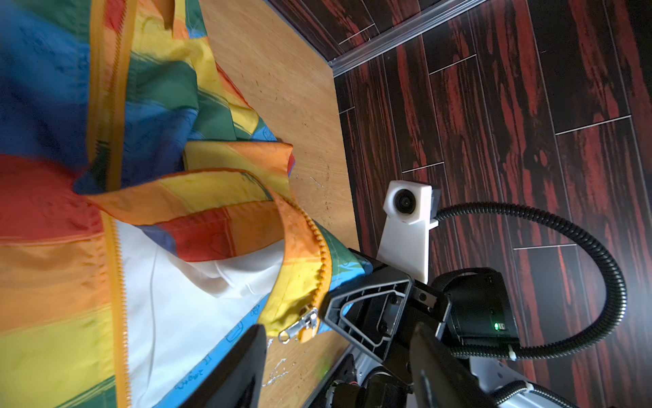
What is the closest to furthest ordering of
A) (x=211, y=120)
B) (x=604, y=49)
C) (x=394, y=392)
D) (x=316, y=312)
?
(x=316, y=312) < (x=211, y=120) < (x=394, y=392) < (x=604, y=49)

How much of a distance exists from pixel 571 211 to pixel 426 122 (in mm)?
370

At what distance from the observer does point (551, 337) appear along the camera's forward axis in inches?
20.53

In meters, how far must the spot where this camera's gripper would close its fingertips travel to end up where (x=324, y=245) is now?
0.051

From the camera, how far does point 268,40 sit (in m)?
0.450

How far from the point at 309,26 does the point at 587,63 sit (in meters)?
0.618

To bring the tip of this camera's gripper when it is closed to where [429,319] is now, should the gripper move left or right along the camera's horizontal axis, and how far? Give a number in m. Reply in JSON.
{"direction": "right", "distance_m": 0.074}

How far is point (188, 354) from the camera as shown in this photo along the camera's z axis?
0.246 metres

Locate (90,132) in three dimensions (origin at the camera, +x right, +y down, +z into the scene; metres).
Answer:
(-0.210, -0.060, 0.195)

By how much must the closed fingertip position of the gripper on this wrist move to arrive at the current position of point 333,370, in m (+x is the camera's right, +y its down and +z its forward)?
(-0.005, 0.258, 0.372)

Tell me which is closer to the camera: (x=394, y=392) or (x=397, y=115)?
(x=394, y=392)

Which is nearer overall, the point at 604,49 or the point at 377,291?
the point at 377,291

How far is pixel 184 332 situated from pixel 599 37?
865 mm

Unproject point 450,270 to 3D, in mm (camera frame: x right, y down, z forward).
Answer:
(304, 155, 613)

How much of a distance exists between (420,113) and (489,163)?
0.698 feet

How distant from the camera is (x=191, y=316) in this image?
25.5cm

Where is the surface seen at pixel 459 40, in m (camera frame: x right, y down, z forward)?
(0.316, -0.401, 0.586)

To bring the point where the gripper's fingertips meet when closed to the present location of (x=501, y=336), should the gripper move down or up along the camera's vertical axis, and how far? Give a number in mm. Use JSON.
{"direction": "down", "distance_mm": 61}

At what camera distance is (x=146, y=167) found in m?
0.224

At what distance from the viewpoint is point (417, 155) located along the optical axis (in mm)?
641

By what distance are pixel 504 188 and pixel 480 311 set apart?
44.5 cm

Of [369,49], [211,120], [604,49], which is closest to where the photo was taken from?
[211,120]

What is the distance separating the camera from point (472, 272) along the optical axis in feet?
0.802

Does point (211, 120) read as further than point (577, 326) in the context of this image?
No

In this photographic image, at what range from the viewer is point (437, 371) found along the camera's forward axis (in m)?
0.070

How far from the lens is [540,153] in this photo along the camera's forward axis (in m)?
0.515

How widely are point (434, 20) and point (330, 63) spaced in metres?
0.304
